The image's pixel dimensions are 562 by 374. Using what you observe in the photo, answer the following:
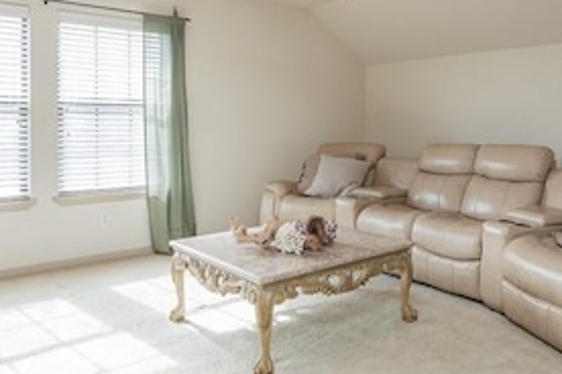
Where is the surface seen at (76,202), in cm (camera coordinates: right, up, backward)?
(-164, -9, -495)

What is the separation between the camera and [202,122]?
5454 mm

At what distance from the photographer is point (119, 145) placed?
5.14 metres

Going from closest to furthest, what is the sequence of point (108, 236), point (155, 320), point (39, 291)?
1. point (155, 320)
2. point (39, 291)
3. point (108, 236)

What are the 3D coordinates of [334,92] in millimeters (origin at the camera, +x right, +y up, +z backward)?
(676, 1143, -6403)

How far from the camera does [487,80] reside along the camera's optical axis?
17.1 feet

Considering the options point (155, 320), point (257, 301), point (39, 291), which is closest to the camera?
point (257, 301)

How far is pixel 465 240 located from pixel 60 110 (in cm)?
341

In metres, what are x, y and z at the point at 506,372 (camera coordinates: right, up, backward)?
(1.11, -0.90, -2.63)

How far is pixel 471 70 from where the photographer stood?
5.36 meters

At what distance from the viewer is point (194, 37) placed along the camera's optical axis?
17.4ft

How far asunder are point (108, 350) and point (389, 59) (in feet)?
14.4

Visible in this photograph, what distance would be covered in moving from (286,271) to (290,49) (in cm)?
365

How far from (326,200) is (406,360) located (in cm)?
230

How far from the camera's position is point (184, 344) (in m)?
3.24

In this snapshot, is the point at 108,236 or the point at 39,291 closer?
the point at 39,291

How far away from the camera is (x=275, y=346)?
3128 millimetres

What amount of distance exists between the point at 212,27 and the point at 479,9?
257 centimetres

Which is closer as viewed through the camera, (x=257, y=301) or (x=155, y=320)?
(x=257, y=301)

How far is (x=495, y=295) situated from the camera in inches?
133

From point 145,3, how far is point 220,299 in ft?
9.16

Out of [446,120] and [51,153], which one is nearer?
[51,153]

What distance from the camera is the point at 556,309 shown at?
2.75 metres
